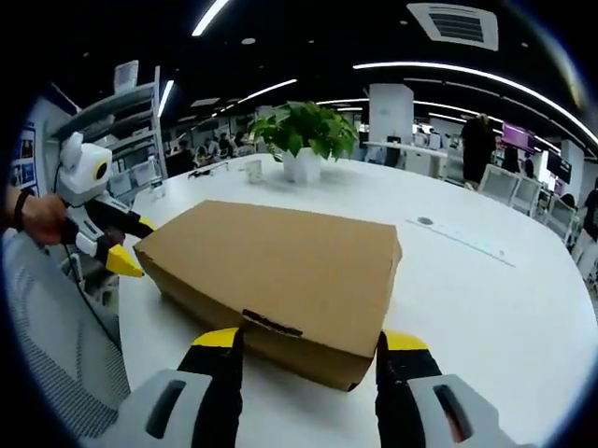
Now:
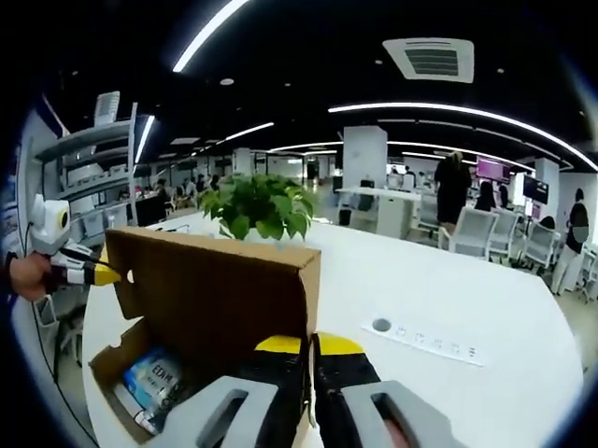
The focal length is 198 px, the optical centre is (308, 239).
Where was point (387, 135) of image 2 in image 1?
[413, 95]
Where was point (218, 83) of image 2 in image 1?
[239, 43]
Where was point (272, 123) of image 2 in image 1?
[295, 80]
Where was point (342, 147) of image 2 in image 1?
[368, 103]
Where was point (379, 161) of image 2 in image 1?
[406, 119]
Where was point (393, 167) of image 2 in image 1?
[420, 127]
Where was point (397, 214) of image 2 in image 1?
[424, 169]
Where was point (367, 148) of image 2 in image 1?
[394, 106]
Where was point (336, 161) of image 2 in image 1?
[362, 117]
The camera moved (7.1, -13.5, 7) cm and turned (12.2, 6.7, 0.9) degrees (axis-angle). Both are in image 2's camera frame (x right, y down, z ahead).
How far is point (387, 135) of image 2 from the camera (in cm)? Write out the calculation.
In image 1: (413, 95)
Lens distortion: too large to triangulate
Depth by eye ≈ 508.2 cm
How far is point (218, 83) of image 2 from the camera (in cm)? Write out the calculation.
In image 1: (239, 43)
Lens distortion: too large to triangulate
Depth by eye ≈ 216.9 cm
